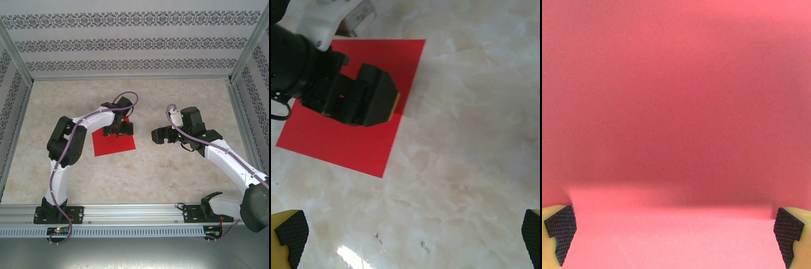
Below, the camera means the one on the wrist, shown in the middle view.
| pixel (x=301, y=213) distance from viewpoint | 9.3 centimeters |
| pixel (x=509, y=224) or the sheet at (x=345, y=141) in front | Pixel (x=509, y=224) |
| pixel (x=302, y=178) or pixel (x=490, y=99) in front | Pixel (x=490, y=99) |
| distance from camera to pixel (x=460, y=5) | 30.7 centimeters |
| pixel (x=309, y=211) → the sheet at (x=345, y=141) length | 10.1 centimeters |
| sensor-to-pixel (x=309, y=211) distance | 29.5 centimeters |
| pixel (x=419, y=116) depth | 27.8 centimeters |
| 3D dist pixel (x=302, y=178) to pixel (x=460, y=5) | 32.5 centimeters |
